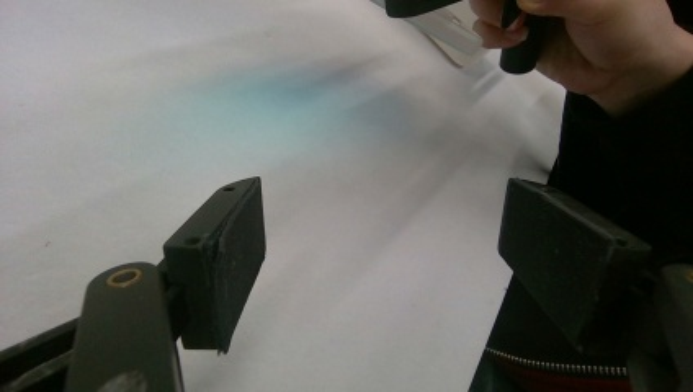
Tell me the distance from the viewpoint to the spot at pixel 147,23. Roughly is fine.
208mm
How far from the camera would you say the spot at pixel 205,175 is? Roughly is fine.
179mm
What's the z-distance of the spot at pixel 214,98 from the camera? Roughly is fine.
205mm
